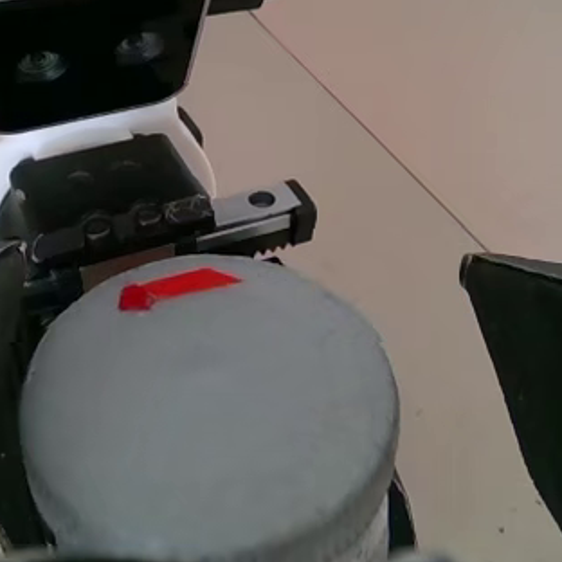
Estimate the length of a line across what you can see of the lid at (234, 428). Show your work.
Actual size ≈ 4.3 cm
Edge pixels: (20, 403), (395, 447)
Size in pixels = √((395 − 20)² + (447 − 403)²) = 378 px
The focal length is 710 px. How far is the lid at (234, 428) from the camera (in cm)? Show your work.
Depth = focal length × actual size / size in pixels = 710 × 4.3 / 378 = 8.1 cm
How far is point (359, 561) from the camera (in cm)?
7.8
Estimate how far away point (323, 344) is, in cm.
8.7
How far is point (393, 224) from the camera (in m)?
0.40
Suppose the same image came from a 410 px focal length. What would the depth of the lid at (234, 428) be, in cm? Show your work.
Depth = focal length × actual size / size in pixels = 410 × 4.3 / 378 = 4.7 cm
